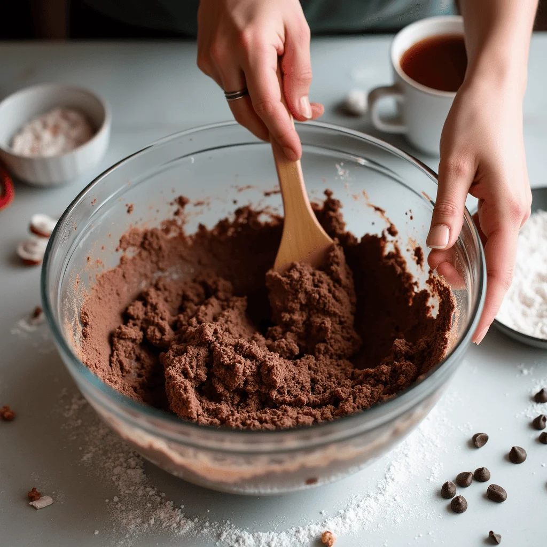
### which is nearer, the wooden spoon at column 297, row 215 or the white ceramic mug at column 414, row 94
The wooden spoon, it seems.

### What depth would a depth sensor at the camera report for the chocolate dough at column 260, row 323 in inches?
Close to 23.8 in.

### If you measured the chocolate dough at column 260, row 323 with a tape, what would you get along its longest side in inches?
It measures roughly 8.6 in.

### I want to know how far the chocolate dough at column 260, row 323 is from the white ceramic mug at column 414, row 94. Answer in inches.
It comes to 8.1 in.

